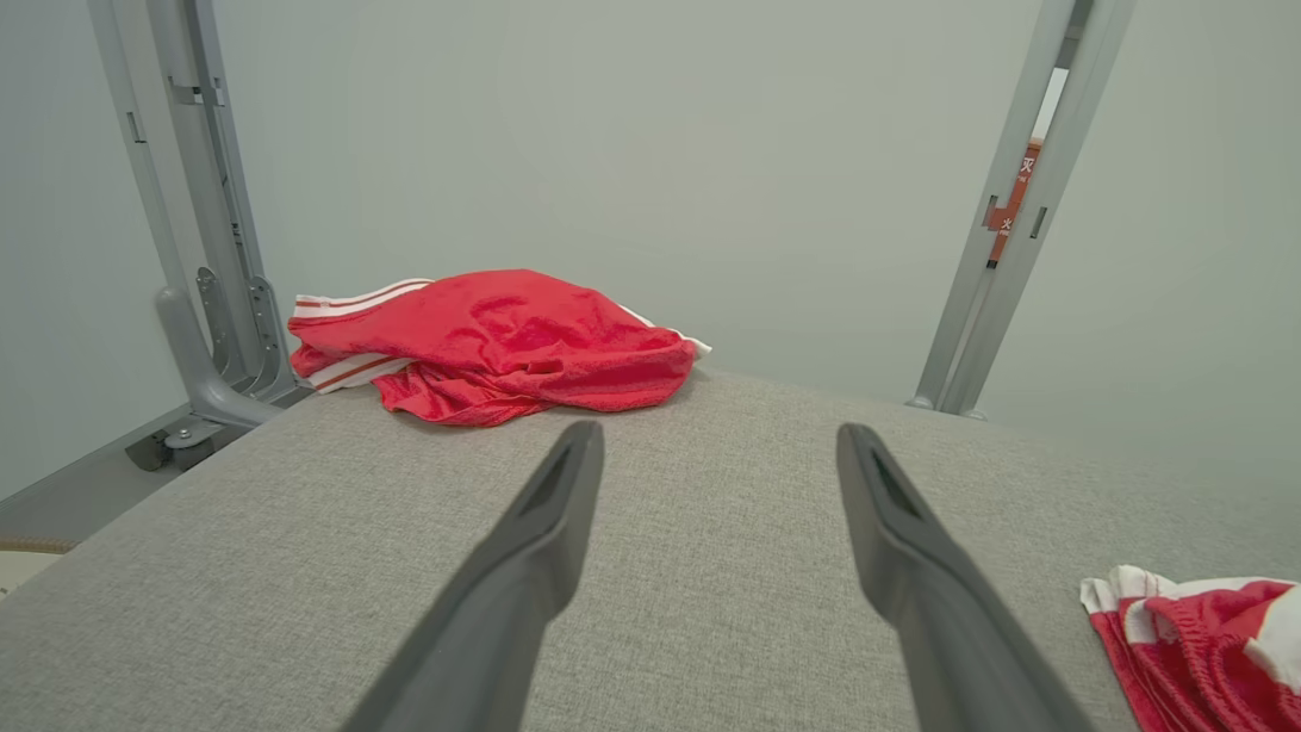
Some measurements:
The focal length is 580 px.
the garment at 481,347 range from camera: 39.5 cm
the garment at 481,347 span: 26.1 cm
